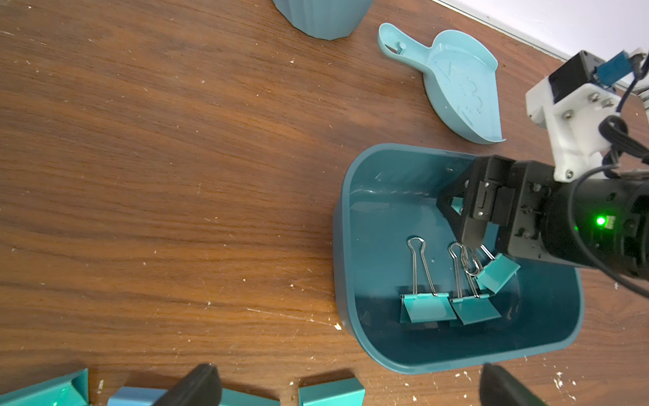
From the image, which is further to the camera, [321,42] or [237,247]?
[321,42]

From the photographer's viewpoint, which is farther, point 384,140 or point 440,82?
point 440,82

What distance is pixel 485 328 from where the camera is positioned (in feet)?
0.866

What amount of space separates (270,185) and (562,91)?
246 millimetres

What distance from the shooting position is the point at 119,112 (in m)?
0.241

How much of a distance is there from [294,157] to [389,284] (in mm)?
149

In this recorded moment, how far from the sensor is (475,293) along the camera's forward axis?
28.0 cm

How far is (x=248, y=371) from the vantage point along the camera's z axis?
217mm

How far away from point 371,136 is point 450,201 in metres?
0.108

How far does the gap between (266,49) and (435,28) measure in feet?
0.837

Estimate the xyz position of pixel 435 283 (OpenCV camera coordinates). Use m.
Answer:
(0.117, 0.079, 0.277)

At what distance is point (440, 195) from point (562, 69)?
0.132m

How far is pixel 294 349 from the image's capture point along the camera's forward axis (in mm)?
230

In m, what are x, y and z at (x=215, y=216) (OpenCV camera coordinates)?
(-0.091, 0.011, 0.240)

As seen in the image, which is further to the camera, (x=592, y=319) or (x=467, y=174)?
(x=592, y=319)

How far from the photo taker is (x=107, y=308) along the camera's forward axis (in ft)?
0.672

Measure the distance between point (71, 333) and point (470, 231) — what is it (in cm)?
29.2

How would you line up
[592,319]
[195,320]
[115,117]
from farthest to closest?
[592,319] > [115,117] > [195,320]

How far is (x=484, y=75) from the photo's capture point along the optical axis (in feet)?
1.263

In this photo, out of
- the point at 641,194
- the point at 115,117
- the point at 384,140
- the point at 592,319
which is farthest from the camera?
the point at 592,319

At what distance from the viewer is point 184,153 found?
0.247m

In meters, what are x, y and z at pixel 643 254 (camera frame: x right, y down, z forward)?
(0.163, 0.024, 0.127)

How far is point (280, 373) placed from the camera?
22.3 centimetres
